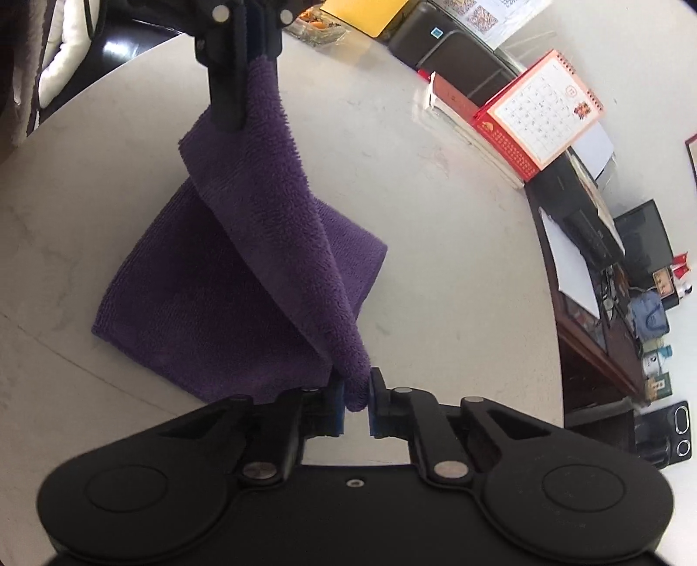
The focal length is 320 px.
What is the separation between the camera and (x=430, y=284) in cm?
31.8

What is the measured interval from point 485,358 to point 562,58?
575 millimetres

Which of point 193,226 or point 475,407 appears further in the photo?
point 193,226

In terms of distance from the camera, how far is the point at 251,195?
0.393 feet

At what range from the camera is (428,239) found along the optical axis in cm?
34.7

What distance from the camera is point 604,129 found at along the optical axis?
2.515ft

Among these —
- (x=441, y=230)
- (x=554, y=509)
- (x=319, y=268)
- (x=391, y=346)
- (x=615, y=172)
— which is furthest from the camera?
(x=615, y=172)

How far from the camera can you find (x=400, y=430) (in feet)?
0.328

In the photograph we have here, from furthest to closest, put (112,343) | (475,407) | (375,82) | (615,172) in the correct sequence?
(615,172) > (375,82) > (112,343) > (475,407)

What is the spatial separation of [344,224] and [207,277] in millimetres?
114

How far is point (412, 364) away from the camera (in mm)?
265

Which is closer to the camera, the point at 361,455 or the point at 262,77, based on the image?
the point at 262,77

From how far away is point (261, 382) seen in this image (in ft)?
0.600

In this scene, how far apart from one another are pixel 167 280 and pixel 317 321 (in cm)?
10.2

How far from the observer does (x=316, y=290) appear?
0.421ft

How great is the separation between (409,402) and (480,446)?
0.101 feet

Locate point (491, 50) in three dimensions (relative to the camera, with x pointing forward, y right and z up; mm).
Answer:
(548, 326, 592)

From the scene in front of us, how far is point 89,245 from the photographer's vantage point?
0.517 feet

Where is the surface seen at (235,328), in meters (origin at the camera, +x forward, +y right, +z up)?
(0.183, -0.070, -0.017)

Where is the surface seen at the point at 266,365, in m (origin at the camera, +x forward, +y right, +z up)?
(0.186, -0.052, -0.039)

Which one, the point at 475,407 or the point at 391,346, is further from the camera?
the point at 391,346

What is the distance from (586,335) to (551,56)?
0.633 meters

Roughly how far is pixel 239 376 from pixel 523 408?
0.322 meters
